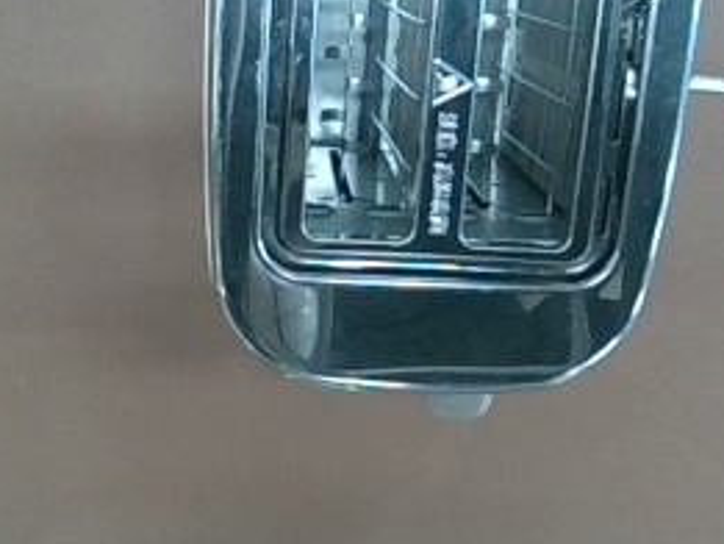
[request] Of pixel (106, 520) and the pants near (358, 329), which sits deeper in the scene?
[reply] No pants visible.
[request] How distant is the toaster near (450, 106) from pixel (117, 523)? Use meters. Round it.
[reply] Approximately 0.34 m.
